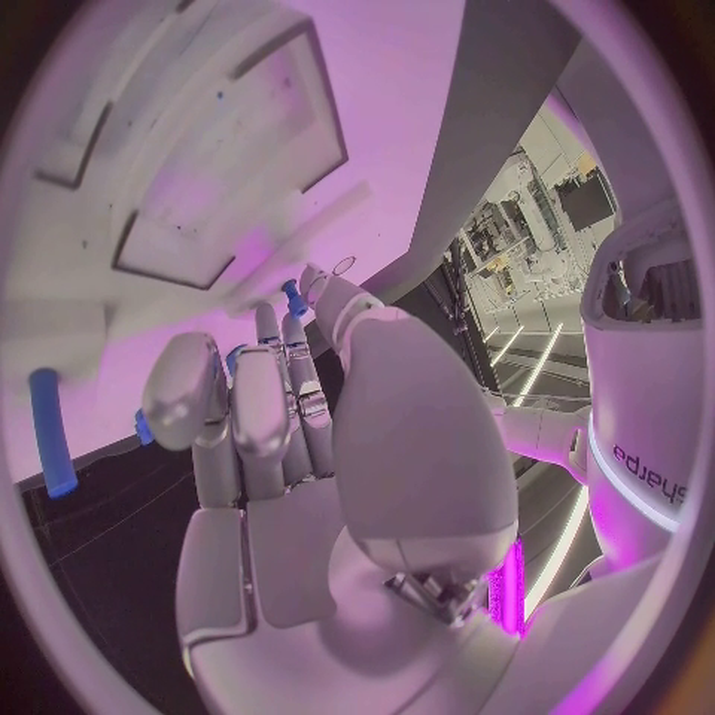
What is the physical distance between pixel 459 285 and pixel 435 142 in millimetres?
631

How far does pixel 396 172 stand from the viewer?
0.100 metres

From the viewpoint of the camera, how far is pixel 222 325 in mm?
125

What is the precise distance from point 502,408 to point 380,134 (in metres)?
0.502

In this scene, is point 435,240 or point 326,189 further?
point 435,240

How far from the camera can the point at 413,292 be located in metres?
0.669

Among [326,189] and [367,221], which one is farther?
[367,221]

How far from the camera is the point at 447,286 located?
2.301 feet

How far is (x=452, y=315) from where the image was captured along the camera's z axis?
0.676 m

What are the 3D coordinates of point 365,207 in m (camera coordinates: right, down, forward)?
(0.010, -0.077, 0.116)

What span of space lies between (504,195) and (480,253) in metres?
0.940

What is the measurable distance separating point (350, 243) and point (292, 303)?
0.059 m

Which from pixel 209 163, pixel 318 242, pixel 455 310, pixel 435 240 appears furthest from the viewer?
pixel 455 310

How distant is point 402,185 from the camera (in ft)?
0.379

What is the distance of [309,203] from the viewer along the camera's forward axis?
0.275 ft

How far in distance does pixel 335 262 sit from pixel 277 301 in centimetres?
5.3

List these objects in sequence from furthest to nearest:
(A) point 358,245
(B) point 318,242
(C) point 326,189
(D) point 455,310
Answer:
(D) point 455,310 > (A) point 358,245 > (B) point 318,242 > (C) point 326,189

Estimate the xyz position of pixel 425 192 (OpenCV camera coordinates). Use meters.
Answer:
(0.063, -0.110, 0.140)

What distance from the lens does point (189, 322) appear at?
9.6 cm

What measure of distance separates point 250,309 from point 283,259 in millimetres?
43

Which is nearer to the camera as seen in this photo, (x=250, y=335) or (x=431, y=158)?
(x=431, y=158)

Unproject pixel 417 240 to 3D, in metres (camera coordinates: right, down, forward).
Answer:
(0.089, -0.122, 0.239)

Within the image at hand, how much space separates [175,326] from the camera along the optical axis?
3.46 inches
